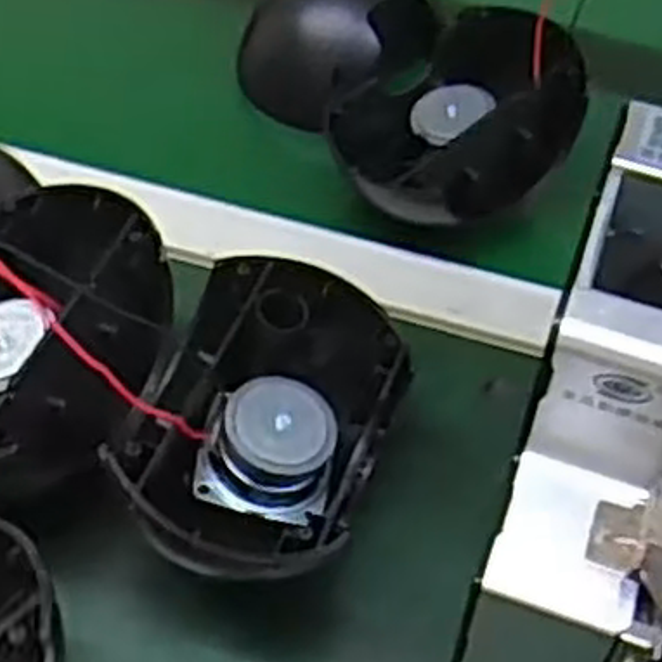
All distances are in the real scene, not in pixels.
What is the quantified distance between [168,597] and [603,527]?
6.91 inches

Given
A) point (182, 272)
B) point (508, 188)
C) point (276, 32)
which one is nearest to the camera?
point (182, 272)

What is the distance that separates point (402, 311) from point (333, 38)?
0.17 metres

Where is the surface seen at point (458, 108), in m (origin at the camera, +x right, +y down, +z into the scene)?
(0.064, -0.112, 0.581)

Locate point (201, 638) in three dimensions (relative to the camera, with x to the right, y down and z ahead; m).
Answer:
(-0.048, 0.116, 0.457)

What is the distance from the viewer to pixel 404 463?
51.9cm

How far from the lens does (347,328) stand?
1.560 feet

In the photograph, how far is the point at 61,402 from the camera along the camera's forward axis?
44.5cm

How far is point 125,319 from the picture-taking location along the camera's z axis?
18.17 inches

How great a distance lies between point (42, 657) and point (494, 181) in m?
0.32

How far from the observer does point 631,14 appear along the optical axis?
1279 millimetres

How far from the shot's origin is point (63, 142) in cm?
117.4

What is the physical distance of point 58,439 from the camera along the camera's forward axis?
1.474 ft

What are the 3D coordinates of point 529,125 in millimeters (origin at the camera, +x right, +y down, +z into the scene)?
(97, -101, 568)

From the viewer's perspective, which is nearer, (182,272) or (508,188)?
(182,272)

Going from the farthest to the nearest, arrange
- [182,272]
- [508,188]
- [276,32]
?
1. [276,32]
2. [508,188]
3. [182,272]

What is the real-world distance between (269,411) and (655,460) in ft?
0.47

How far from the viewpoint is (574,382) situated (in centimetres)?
37.6

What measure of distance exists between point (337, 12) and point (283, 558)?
1.116ft

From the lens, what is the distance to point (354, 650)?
1.490ft

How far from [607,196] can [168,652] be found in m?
0.23
